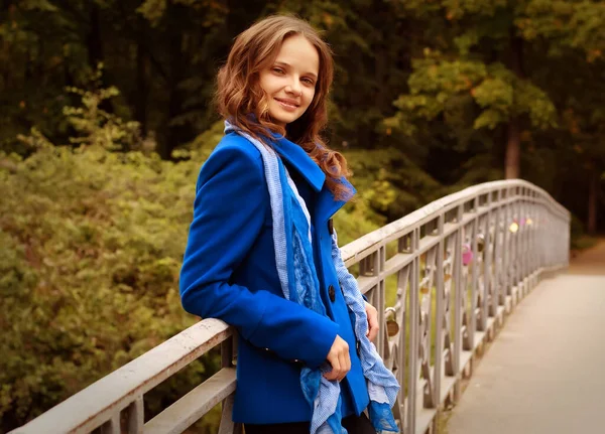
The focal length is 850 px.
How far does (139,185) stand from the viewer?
35.8ft

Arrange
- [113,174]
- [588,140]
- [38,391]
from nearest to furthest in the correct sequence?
[38,391] → [113,174] → [588,140]

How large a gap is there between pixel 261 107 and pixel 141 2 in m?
19.3

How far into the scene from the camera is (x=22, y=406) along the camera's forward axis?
26.0ft

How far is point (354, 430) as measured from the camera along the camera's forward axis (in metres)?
2.27

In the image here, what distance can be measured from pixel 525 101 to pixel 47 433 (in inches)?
735

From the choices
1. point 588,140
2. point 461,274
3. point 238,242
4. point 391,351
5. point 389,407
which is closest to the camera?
point 238,242

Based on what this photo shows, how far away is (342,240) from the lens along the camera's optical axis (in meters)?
10.3

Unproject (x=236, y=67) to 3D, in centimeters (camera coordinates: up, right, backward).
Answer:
(38, -17, -218)

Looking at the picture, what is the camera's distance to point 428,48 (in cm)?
2020

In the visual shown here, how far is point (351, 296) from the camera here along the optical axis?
7.61 ft

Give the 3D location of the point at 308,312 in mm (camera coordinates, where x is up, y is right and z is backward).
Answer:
(-221, 13, -1958)

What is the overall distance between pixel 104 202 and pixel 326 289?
8.69 meters

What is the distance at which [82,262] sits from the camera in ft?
29.8

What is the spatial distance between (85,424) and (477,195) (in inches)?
194

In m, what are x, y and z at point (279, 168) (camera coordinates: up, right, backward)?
(0.12, -0.05, -2.04)

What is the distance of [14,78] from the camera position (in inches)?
754

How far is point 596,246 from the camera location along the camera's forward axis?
29453 millimetres

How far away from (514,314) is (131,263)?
13.5 ft

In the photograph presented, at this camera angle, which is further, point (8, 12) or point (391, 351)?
point (8, 12)

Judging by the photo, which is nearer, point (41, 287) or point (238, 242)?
point (238, 242)

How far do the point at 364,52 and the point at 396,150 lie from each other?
2.60m

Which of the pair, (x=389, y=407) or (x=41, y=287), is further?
(x=41, y=287)
